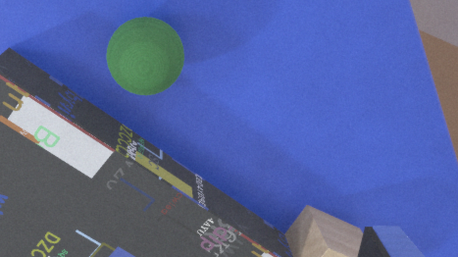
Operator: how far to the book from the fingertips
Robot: Roughly 17.1 cm
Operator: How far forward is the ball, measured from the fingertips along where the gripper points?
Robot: Roughly 12.5 cm
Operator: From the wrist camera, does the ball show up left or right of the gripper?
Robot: Left
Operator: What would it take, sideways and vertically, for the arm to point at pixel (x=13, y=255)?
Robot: Left by 10.1 cm / down by 12.3 cm
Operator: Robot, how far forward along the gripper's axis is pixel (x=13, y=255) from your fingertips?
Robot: Roughly 12.8 cm
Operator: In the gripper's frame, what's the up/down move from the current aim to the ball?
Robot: Up by 1.1 cm
